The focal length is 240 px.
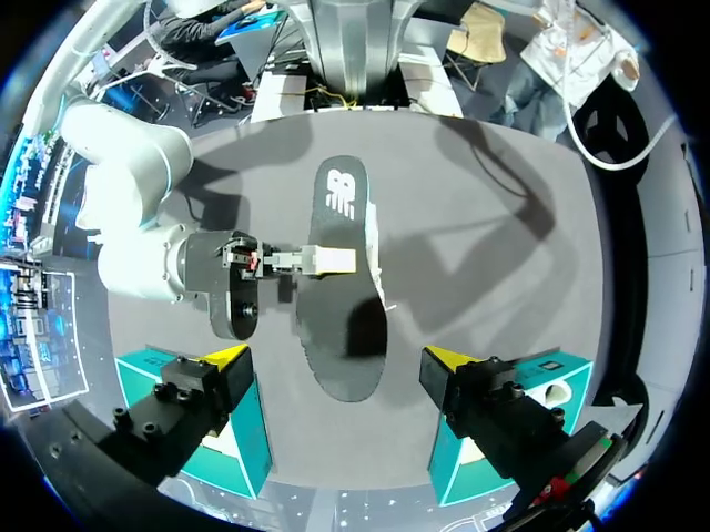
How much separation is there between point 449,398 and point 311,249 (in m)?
0.166

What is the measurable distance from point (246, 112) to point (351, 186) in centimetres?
172.3

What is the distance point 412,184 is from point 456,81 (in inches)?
70.87

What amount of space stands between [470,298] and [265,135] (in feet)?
1.969

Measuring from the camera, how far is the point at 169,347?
1.509 ft

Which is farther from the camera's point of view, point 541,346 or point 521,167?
point 521,167

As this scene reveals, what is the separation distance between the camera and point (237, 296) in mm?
214

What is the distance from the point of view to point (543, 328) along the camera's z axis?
1.373ft

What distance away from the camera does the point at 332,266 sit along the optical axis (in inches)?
8.49

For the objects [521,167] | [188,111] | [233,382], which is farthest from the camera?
[188,111]

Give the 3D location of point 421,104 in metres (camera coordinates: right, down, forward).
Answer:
(0.280, -0.608, 0.706)

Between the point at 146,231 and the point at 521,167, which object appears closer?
the point at 146,231

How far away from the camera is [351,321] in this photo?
0.221 m

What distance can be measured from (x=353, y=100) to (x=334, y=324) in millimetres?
879

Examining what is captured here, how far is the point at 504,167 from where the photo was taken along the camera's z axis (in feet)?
1.490

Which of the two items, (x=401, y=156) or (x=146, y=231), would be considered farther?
(x=401, y=156)

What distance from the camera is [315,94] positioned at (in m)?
0.779

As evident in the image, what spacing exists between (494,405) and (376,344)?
16.5 cm

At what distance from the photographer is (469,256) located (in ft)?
1.457

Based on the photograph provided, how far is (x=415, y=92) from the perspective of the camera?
713mm

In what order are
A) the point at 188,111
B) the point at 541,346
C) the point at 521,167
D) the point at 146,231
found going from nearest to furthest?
1. the point at 146,231
2. the point at 541,346
3. the point at 521,167
4. the point at 188,111

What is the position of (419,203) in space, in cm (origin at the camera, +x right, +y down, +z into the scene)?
(15.0, -12.8, 45.8)

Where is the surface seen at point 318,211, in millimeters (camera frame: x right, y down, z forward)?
(-29, -56, 239)
